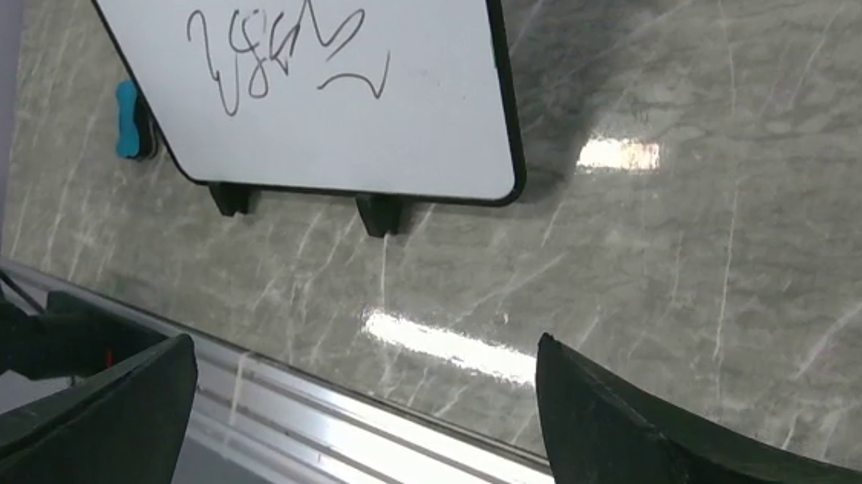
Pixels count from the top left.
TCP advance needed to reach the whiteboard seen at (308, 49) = 23.6 cm.
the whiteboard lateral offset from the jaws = Left: 4.0 cm.
